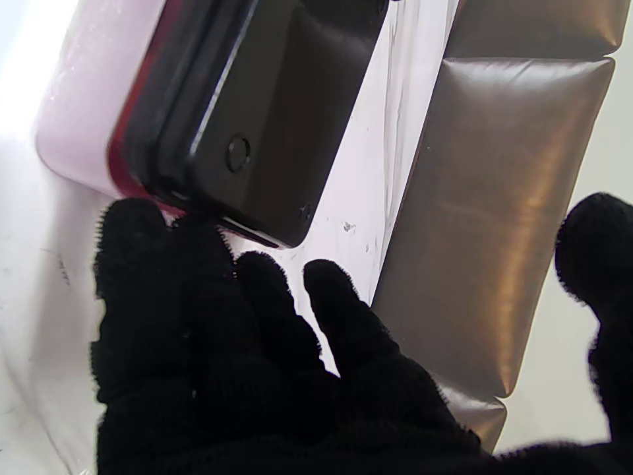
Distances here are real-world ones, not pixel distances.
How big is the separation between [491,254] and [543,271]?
5.5 centimetres

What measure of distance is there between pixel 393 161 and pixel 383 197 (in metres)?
0.047

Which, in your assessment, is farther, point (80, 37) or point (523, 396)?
point (523, 396)

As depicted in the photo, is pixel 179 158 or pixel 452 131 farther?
pixel 452 131

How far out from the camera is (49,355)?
0.177m

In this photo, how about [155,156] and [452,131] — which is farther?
[452,131]

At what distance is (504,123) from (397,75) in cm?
14.9

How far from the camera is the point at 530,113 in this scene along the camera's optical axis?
0.414 m

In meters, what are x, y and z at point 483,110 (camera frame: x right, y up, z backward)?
(0.212, 0.161, -0.445)

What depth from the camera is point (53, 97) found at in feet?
0.501

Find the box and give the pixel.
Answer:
[256,111]

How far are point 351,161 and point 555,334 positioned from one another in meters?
0.280

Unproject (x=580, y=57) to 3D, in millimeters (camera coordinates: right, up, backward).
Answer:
(304, 207, -396)

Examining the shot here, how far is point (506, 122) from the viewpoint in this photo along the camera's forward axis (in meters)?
0.428

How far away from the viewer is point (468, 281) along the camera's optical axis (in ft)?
1.370

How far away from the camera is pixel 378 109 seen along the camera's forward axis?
0.381 m

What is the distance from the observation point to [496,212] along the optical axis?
41.5 cm

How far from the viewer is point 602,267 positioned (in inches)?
2.53
